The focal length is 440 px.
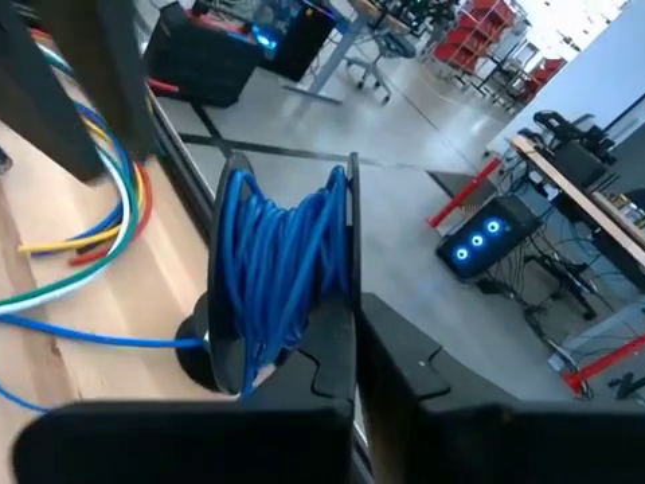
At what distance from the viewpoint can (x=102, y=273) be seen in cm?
30.3

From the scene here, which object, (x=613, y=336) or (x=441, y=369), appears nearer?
(x=441, y=369)

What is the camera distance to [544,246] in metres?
3.389

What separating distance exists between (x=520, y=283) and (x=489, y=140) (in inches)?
111.68

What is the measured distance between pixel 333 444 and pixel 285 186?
2162mm

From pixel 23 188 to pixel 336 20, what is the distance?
10.261 ft

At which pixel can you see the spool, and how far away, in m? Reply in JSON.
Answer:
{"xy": [277, 270], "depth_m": 0.110}

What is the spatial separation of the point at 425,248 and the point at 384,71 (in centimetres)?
303.5

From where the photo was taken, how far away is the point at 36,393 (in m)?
0.231

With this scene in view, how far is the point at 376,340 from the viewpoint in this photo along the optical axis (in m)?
0.078

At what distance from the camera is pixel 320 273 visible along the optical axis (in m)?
0.109

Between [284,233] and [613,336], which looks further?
[613,336]

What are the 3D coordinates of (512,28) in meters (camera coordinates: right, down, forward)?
(2.338, -2.622, 5.342)

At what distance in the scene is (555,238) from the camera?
3.235 metres

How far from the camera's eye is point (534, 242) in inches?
130.32

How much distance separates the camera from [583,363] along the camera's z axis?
277.1 centimetres

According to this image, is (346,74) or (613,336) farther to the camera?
(346,74)

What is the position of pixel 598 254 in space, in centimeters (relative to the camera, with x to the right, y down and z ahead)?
(180.2, 8.2, 286.8)
